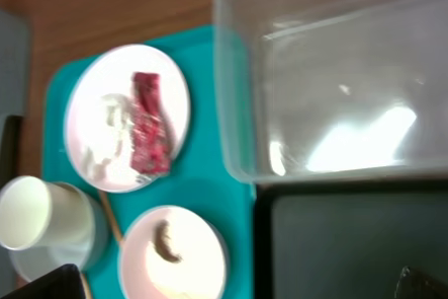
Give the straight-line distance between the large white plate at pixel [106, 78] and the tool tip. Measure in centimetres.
~40.5 centimetres
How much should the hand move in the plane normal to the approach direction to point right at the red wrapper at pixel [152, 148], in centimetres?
left: 10.0 centimetres and down: 6.9 centimetres
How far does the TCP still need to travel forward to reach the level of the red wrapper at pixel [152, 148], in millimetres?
~275 millimetres
